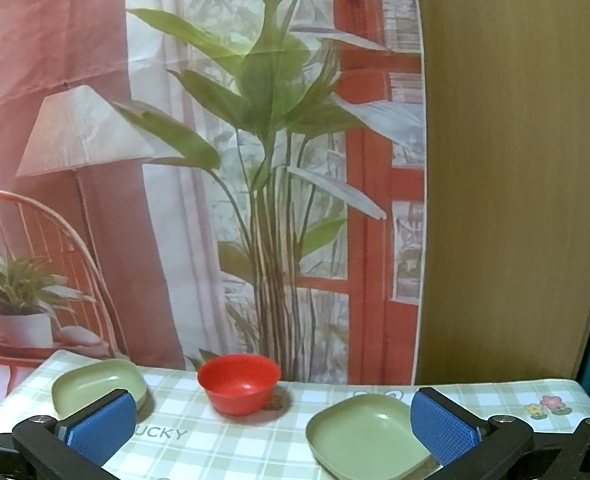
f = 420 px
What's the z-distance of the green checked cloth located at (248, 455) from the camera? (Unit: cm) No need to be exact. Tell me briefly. In camera coordinates, the green checked cloth located at (248, 455) has a depth of 48 cm.
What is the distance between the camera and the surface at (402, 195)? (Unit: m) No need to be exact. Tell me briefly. In camera coordinates, the surface at (402, 195) has a depth of 0.58 m.
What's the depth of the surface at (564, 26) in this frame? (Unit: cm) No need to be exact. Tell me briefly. The surface at (564, 26) appears at a camera distance of 48 cm.
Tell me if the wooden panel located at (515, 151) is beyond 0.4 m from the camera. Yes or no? yes
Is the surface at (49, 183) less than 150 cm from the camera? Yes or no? yes
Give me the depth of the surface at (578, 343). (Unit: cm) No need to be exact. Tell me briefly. The camera sees the surface at (578, 343) at a depth of 60 cm.
